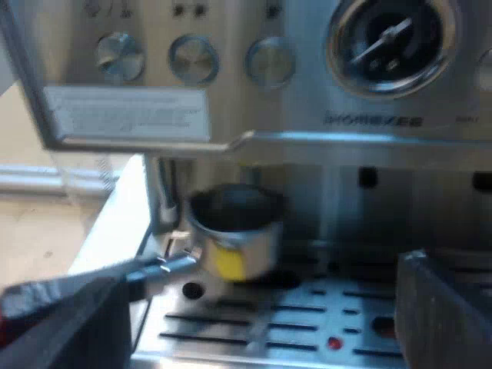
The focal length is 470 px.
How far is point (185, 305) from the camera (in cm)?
36.1
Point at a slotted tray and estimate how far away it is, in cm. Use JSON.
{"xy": [323, 315], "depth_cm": 35.2}
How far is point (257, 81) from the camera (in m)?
0.190
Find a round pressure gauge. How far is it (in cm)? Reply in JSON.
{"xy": [388, 38], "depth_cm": 17.4}
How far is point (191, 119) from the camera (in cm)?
20.6
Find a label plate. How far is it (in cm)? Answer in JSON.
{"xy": [127, 111], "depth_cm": 20.7}
